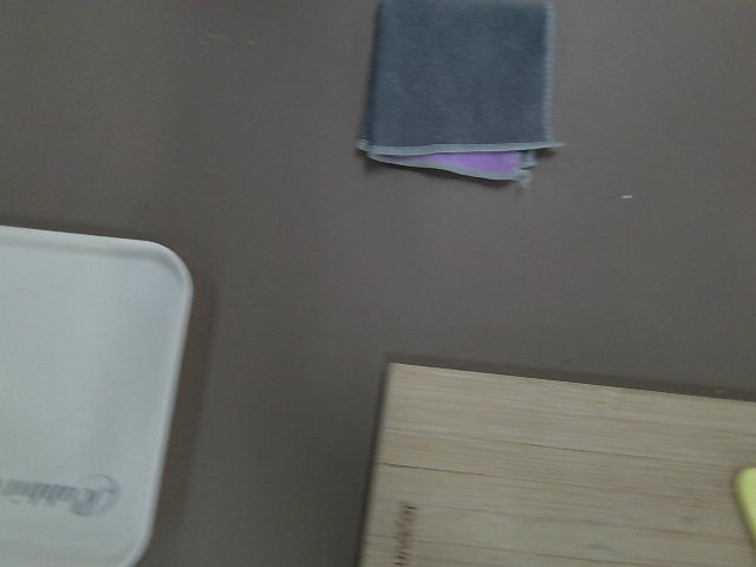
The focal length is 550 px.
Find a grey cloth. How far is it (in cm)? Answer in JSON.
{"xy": [461, 77], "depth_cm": 38.4}
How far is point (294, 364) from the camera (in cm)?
36.9
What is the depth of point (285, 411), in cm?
36.6
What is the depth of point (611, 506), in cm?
35.2
